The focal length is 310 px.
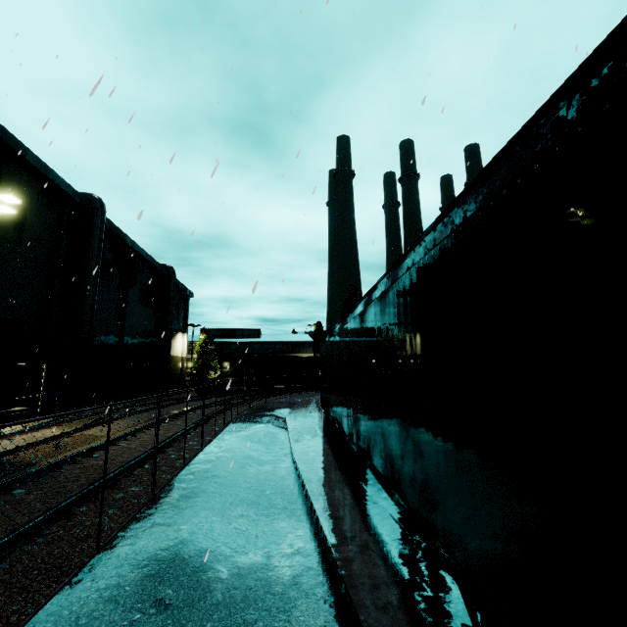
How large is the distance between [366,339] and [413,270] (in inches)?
88.0

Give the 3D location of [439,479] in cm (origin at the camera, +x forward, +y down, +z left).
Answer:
(266, 141, -107)

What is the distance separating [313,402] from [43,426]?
631 inches

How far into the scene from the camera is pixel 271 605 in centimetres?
400

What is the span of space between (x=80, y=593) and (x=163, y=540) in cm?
126

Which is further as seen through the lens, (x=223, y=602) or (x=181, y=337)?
(x=181, y=337)

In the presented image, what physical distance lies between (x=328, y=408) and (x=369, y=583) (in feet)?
23.9

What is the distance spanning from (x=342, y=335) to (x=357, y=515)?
3.83 metres

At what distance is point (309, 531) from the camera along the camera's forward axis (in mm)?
5836

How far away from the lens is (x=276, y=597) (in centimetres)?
416

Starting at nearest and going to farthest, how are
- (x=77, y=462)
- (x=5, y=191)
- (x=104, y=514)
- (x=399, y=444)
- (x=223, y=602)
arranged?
(x=399, y=444) → (x=223, y=602) → (x=104, y=514) → (x=77, y=462) → (x=5, y=191)

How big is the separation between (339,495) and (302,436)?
5.82 m

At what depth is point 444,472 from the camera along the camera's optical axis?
2.58 meters

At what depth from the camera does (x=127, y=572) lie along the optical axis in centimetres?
424

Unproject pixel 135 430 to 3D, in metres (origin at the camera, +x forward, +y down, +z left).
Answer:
(12.67, 4.73, 7.19)

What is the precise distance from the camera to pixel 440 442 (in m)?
2.64

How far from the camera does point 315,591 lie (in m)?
4.26

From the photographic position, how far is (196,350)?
164 feet

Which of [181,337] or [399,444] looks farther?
[181,337]

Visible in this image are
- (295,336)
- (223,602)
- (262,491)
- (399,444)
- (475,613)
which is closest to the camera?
(475,613)

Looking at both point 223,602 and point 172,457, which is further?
point 172,457

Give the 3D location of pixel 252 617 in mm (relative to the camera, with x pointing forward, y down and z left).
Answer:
(3818, 3705, 746)

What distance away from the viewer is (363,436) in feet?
18.1
